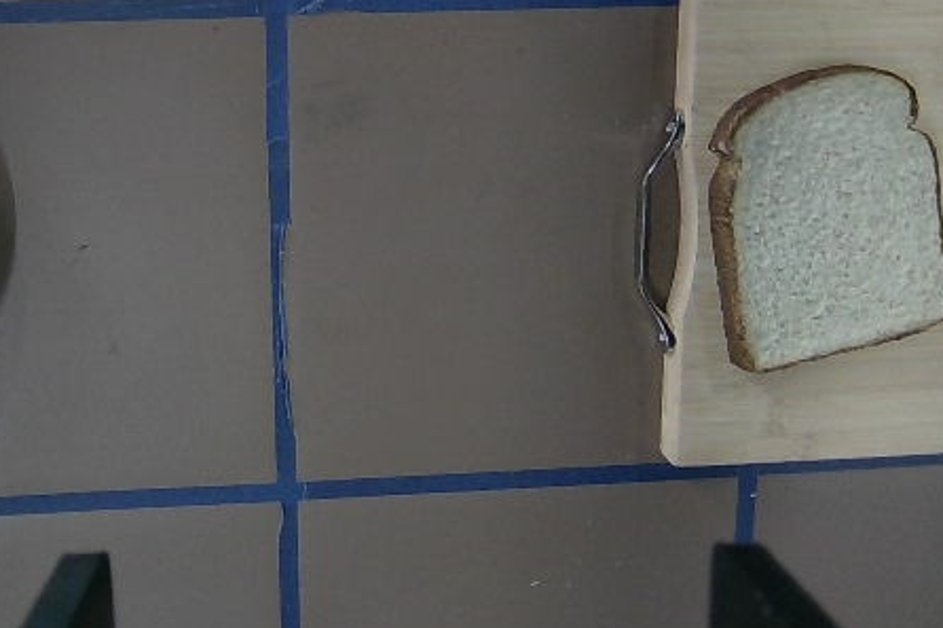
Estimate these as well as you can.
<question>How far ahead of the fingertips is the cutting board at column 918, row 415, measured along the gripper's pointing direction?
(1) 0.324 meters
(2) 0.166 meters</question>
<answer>(1) 0.324 meters</answer>
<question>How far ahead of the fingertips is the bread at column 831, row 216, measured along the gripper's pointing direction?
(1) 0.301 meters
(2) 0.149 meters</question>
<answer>(1) 0.301 meters</answer>
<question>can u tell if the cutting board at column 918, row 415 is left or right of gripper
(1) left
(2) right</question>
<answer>(2) right</answer>
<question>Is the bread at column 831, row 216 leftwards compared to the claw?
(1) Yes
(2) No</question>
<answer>(2) No</answer>
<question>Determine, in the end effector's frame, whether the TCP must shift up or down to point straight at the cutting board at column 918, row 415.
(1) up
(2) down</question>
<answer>(2) down</answer>
